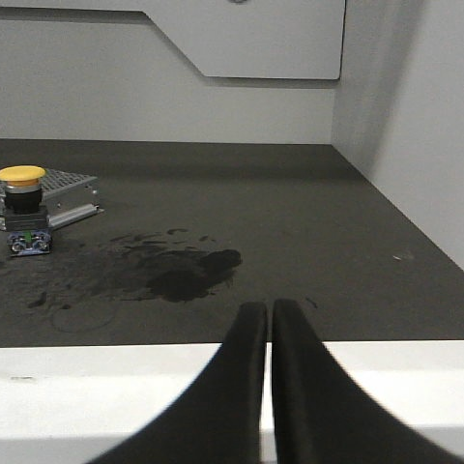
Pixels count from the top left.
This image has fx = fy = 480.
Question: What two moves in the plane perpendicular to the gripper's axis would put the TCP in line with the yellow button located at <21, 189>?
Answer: 21.1 cm to the left, then 5.7 cm down.

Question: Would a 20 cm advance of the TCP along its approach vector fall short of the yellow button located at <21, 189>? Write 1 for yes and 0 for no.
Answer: 1

